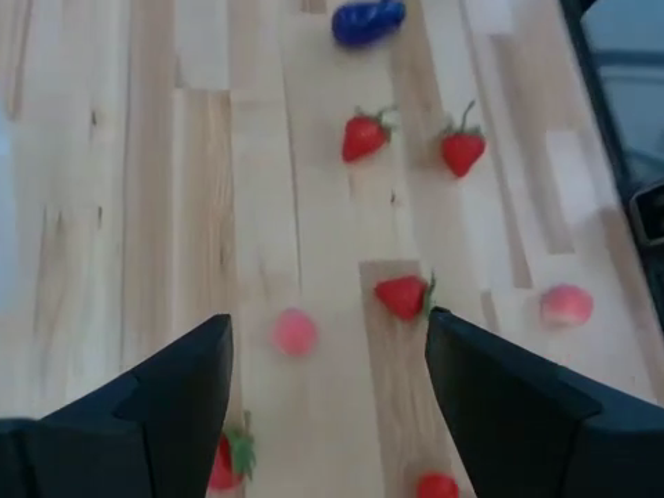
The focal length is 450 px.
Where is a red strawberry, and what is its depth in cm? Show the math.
Location: (368, 132)
Opposite edges: (345, 135), (389, 135)
Size in pixels = 389 − 345 = 44 px
Physical size ≈ 3.3 cm
Distance from the camera = focal length × physical size / size in pixels = 450 × 3.3 / 44 = 33.8 cm
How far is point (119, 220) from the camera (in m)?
0.31
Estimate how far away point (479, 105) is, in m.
0.38
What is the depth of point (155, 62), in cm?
35.6
